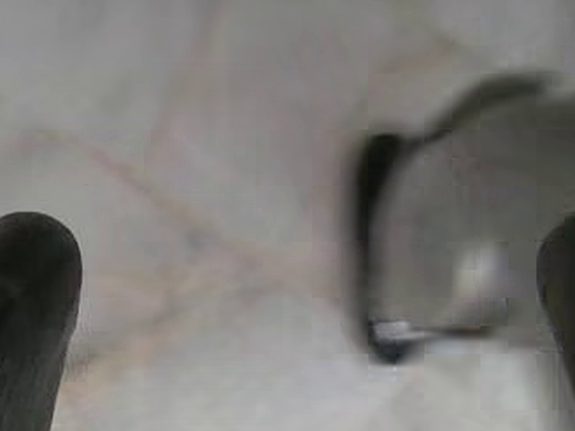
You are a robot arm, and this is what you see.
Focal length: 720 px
From the look of it, the surface at x=81, y=9 is 57.8 cm from the camera.
The distance between the lens and the surface at x=432, y=367 is 62.0 cm.
Going straight from the surface at x=223, y=139 to the surface at x=81, y=9 covers 15.7 cm.
The surface at x=67, y=93 has a depth from the camera of 58.8 cm.
In camera coordinates, the surface at x=346, y=167 has a depth of 59.6 cm.
A string stretched from the surface at x=346, y=167 to the surface at x=432, y=367 would measure 18.8 cm.
The depth of the surface at x=223, y=139 is 59.3 cm.
